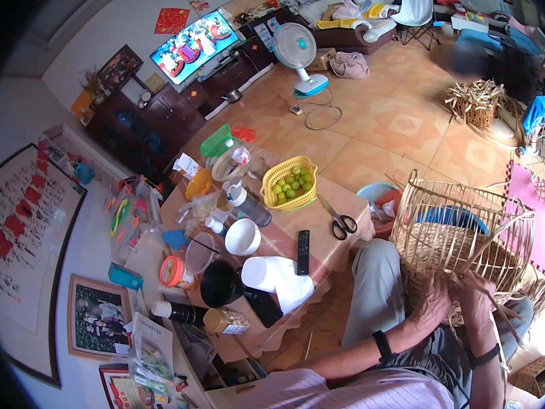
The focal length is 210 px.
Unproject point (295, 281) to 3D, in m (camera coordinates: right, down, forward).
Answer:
(0.063, 0.221, 0.574)

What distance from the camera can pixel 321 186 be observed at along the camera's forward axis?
0.736 m

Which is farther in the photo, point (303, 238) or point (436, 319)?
point (303, 238)

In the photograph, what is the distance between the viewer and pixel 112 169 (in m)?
1.896

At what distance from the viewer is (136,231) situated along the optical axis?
1.121m

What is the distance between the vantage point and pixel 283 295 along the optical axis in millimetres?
560

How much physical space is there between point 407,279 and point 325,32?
2.413 meters

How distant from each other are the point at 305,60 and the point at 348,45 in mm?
992

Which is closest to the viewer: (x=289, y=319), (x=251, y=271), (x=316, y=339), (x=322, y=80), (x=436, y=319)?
(x=436, y=319)

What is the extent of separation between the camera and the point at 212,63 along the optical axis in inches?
105.80

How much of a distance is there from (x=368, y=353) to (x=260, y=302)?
386 mm

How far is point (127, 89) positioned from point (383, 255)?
10.726 ft

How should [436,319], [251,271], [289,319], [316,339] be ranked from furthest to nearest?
[316,339]
[289,319]
[251,271]
[436,319]

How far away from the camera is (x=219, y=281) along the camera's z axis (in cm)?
68.1

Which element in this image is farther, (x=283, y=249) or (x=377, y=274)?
(x=283, y=249)

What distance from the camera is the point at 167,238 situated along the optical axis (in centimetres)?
92.6

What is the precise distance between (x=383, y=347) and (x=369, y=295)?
14.8cm

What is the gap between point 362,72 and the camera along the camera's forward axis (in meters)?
1.620

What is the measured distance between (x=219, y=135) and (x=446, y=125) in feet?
5.029

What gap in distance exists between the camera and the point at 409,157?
103.6 centimetres

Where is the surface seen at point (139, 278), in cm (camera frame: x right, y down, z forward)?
(-65.1, 35.0, 81.4)

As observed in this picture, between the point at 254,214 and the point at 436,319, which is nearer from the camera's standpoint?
the point at 436,319

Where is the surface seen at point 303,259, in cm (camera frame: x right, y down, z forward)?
(9.1, 16.5, 60.3)
